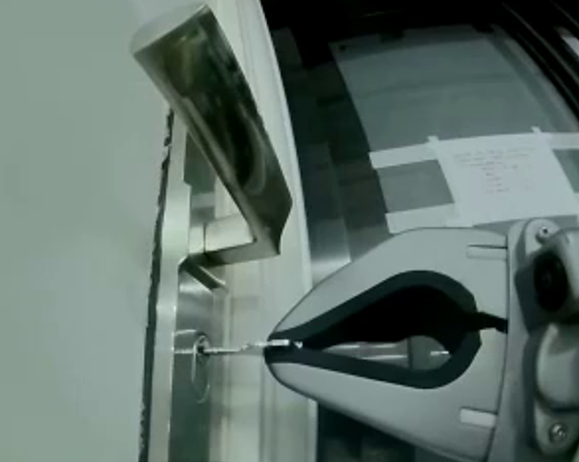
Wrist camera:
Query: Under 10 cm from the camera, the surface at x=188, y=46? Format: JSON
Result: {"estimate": true}
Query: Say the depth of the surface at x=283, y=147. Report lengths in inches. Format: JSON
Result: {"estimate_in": 15.2}
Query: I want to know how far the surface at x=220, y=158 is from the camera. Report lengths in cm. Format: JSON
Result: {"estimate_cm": 11.4}
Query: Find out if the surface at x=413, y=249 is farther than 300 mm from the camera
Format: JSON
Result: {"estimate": false}
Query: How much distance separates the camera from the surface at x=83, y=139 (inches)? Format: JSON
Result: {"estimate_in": 4.5}
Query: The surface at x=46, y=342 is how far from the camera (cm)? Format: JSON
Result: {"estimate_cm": 7.0}
